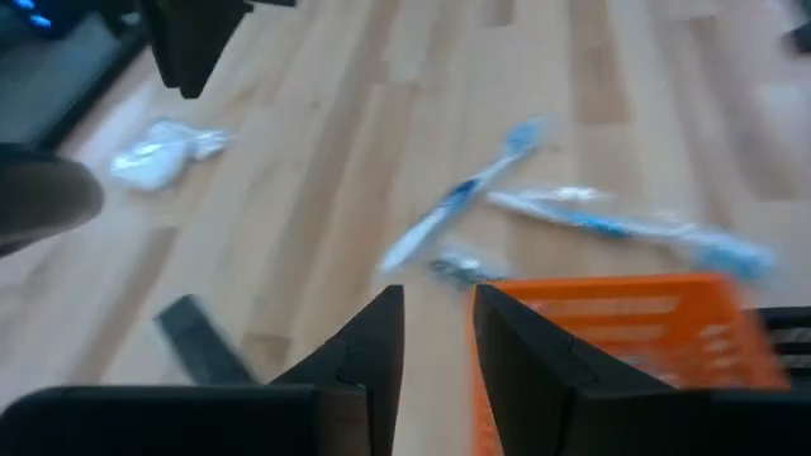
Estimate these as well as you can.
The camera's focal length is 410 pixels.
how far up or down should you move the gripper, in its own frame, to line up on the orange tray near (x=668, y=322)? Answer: 5.4 centimeters down
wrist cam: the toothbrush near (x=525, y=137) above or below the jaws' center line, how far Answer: 1.4 centimeters up
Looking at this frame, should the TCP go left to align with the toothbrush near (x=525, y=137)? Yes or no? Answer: no
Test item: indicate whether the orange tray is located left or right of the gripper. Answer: right
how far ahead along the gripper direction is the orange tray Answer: 7.5 centimeters
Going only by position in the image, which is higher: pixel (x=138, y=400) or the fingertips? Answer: the fingertips
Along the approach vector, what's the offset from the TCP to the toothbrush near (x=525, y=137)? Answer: 24.0 centimeters
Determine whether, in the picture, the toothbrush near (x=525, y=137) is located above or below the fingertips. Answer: above
